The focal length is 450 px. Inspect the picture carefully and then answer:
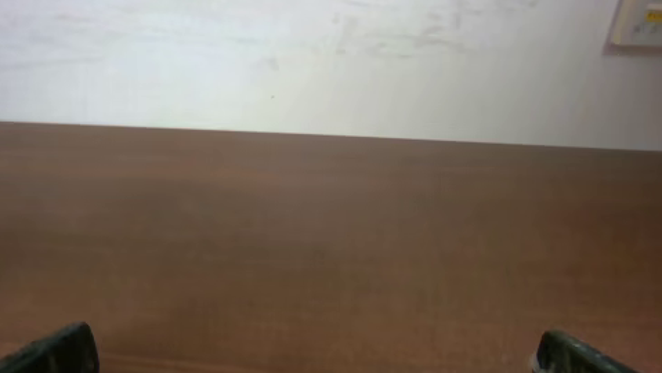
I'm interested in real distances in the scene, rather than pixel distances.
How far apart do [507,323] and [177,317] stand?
24.5 centimetres

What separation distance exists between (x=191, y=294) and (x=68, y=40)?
1.388 feet

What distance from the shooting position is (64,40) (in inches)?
22.48

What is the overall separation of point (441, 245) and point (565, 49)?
325 millimetres

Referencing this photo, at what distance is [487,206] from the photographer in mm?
480

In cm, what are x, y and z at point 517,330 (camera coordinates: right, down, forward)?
(13.6, 10.5, 32.8)

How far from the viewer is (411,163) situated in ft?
1.844

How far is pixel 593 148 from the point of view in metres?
0.622

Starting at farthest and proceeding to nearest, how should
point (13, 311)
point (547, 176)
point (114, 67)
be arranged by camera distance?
1. point (114, 67)
2. point (547, 176)
3. point (13, 311)

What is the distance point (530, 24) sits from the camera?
0.547 meters

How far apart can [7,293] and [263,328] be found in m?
0.203

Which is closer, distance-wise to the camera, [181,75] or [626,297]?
[626,297]

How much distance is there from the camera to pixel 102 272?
364 mm

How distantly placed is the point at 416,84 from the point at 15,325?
492mm

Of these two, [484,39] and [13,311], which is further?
[484,39]

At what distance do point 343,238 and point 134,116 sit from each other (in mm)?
377

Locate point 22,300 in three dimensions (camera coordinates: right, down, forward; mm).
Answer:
(-235, 87, 332)

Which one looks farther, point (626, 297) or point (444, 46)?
point (444, 46)

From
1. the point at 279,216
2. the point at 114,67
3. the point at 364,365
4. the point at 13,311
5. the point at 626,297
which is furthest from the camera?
the point at 114,67

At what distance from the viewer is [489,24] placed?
1.797 ft

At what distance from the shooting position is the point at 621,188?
0.527m

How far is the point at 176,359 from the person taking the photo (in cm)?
29.2

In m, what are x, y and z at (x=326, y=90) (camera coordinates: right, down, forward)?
(-0.006, -0.127, 0.594)
